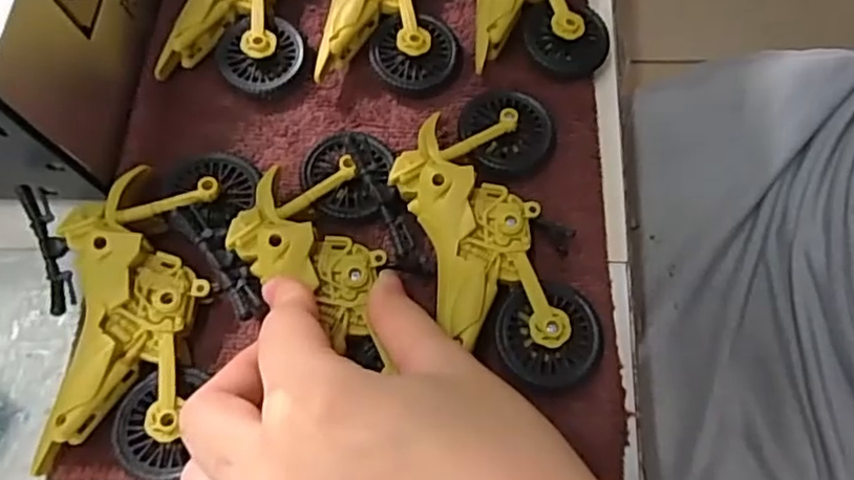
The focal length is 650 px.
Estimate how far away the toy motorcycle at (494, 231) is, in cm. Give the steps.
Edges: (438, 115), (545, 389)
Real span ≈ 11.0 cm
Span in pixels = √((545 − 438)² + (389 − 115)²) = 294 px
Depth = focal length × real span / span in pixels = 650 × 11.0 / 294 = 24.3 cm
